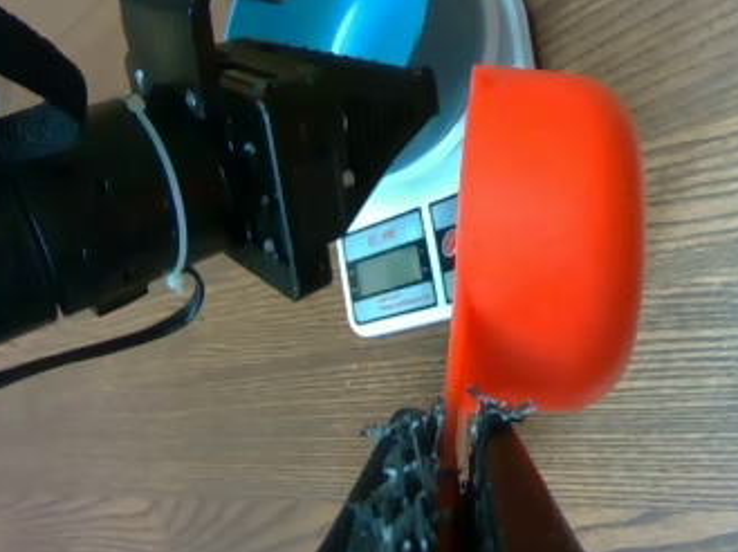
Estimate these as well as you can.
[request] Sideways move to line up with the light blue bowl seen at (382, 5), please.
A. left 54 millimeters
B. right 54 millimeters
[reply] A. left 54 millimeters
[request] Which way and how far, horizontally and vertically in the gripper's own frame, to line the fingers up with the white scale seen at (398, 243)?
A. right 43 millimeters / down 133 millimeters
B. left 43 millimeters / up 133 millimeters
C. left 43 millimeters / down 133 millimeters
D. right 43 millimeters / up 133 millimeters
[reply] C. left 43 millimeters / down 133 millimeters
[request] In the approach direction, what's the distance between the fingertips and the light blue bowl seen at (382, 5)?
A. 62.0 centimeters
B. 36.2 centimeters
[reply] B. 36.2 centimeters
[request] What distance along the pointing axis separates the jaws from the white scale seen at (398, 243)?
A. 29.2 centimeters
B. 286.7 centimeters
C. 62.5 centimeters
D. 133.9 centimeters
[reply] A. 29.2 centimeters
